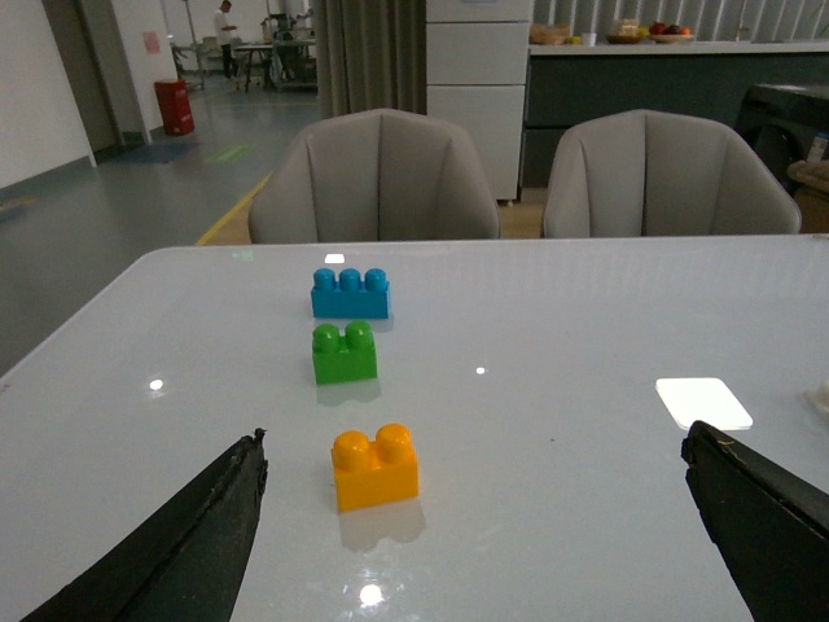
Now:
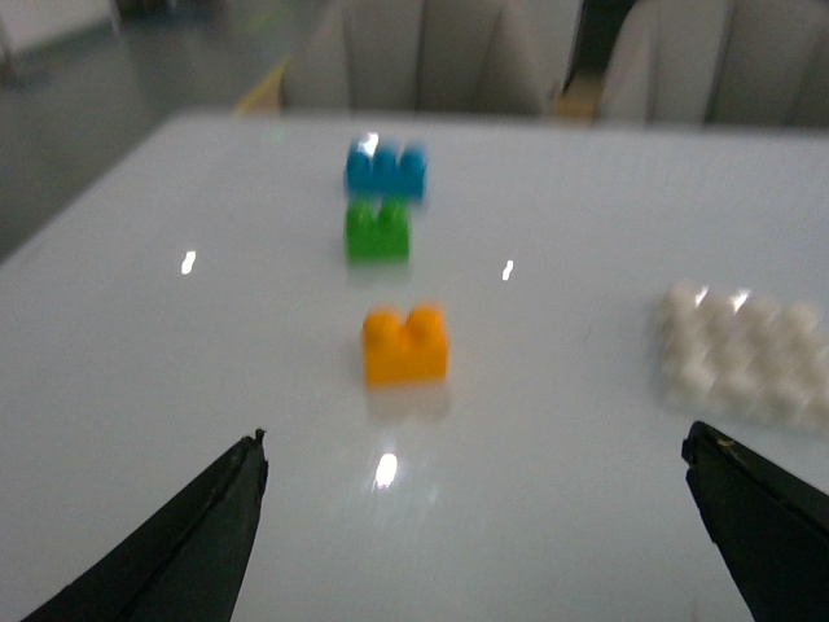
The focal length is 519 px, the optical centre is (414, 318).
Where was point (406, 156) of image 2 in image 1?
[370, 274]
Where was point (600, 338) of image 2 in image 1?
[567, 440]
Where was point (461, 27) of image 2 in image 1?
[415, 158]
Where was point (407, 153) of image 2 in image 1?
[371, 271]
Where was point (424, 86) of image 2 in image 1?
[384, 209]
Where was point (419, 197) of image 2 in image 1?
[384, 312]
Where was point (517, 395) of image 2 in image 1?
[491, 506]
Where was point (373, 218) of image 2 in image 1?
[340, 336]
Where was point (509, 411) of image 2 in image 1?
[485, 523]
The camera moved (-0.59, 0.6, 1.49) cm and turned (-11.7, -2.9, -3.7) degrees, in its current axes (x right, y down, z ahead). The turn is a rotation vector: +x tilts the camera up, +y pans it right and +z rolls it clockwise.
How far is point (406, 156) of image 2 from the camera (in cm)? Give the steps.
Match in image 1: (370, 274)
Lens distortion: small
With the camera's turn undone = (370, 274) rotated by (11.7, 2.9, 3.7) degrees = (402, 162)
Shift in y = 162 - 156 = 6 px, too small to triangulate
Depth ≈ 58.8 cm
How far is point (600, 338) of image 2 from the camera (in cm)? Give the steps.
Match in image 1: (567, 440)
Lens distortion: small
With the camera's turn undone = (567, 440) rotated by (11.7, 2.9, 3.7) degrees = (587, 343)
Shift in x = 587 - 600 = -13 px
Pixels from centre = 587 - 414 = 173 px
Depth = (focal length * move right - pixels from centre * move ahead) / shift = (519 * (-0.59) - 173 * 1.49) / (-13) = (-306.21 - 257.77) / (-13) = -563.98 / (-13) = 43.4 cm
